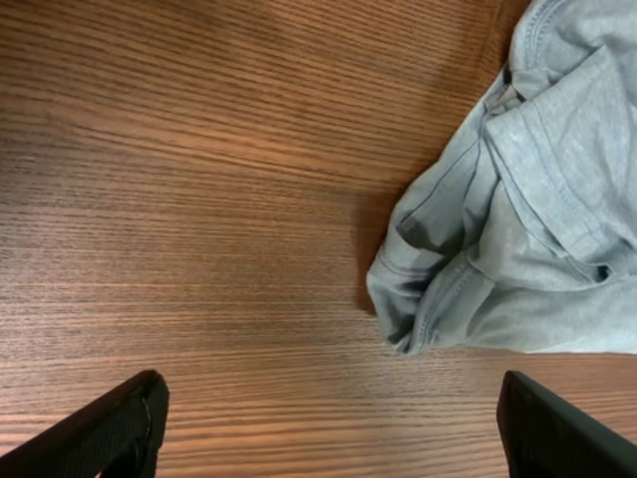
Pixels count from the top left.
**Point (193,108): less than 0.3m from camera? (Y/N)**
Y

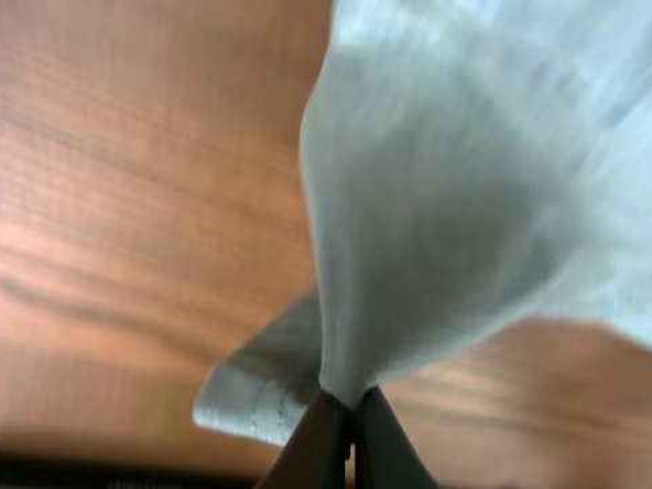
**Point (550,253): less than 0.4m from camera? (Y/N)**
Y

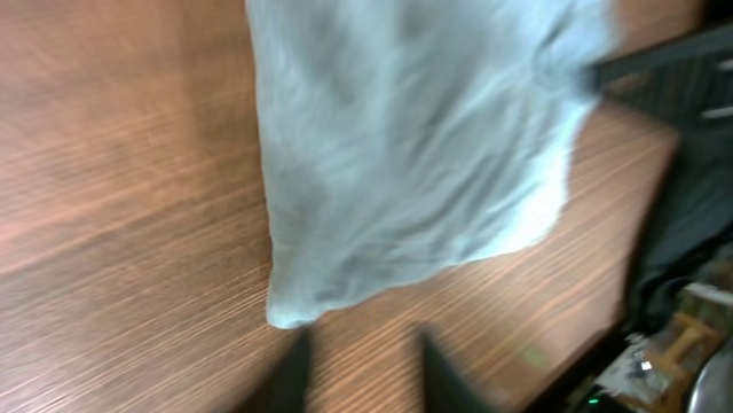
**Point (359,273): less than 0.5m from camera? (Y/N)**
Y

